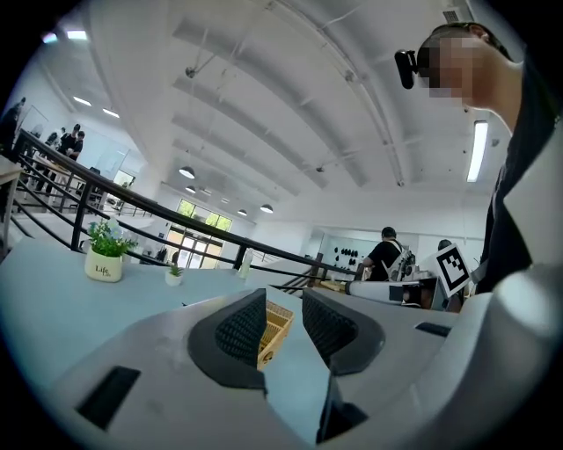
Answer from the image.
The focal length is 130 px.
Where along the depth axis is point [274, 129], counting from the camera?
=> 301.4 centimeters
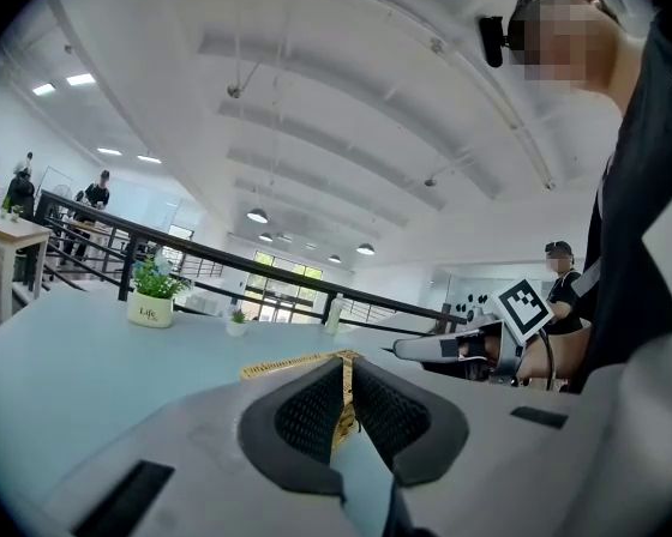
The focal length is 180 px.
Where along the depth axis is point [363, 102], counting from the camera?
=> 195.3 centimeters
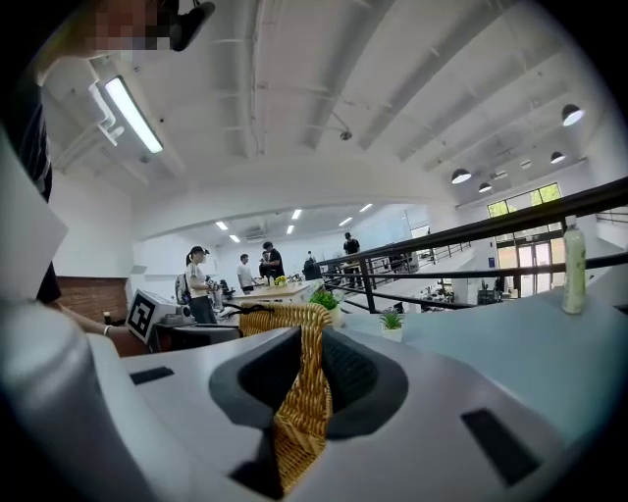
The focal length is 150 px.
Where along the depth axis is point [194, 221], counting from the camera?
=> 231.3 centimeters
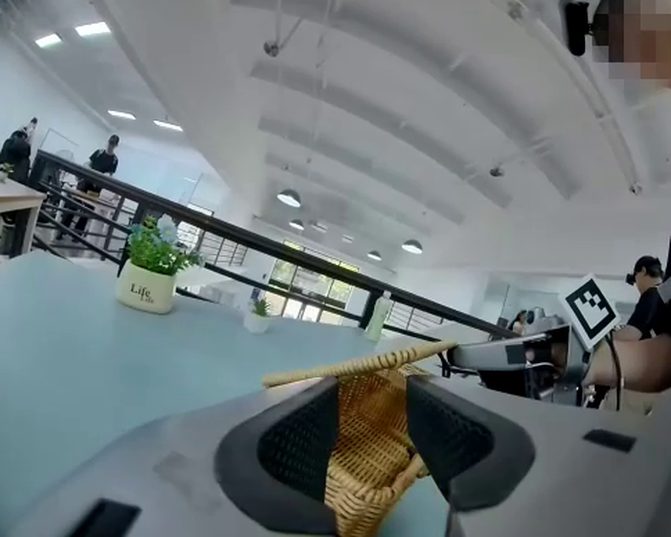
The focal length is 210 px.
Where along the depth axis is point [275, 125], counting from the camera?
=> 406.0 centimeters
